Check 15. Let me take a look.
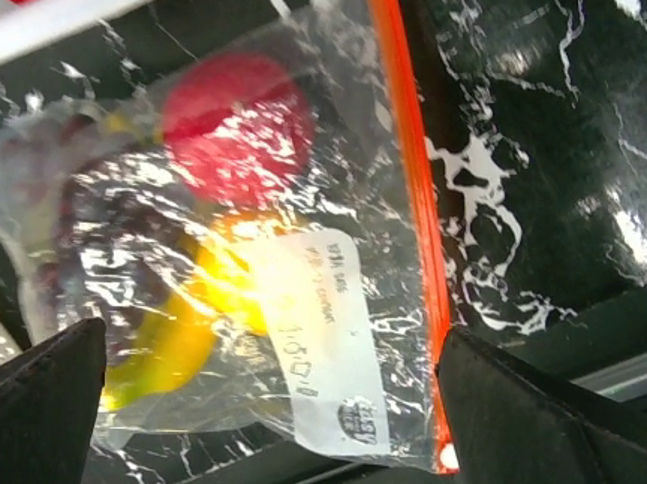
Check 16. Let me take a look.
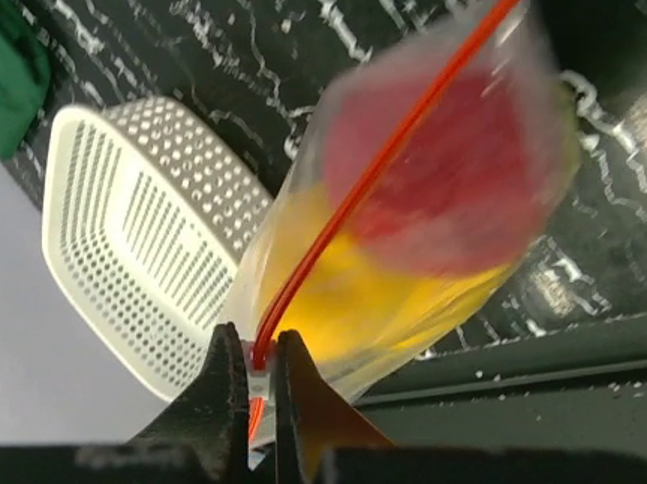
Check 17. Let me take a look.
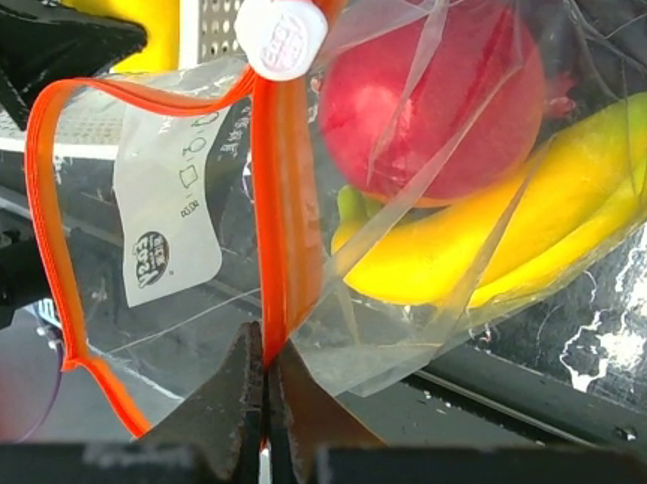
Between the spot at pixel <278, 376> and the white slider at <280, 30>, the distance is 6.3 cm.
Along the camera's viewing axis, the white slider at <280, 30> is 10.7 cm out.
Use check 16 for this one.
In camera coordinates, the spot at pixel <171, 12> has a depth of 43.3 cm.
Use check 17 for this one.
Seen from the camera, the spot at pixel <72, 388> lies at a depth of 63.5 cm.
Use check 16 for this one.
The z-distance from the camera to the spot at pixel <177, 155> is 43.1 cm.
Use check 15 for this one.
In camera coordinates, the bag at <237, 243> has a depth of 28.6 cm.
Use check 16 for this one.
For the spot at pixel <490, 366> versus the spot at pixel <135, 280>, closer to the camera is the spot at pixel <490, 366>.
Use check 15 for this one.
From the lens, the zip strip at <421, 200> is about 28.1 cm away.
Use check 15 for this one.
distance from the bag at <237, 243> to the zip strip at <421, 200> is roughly 9.0 cm
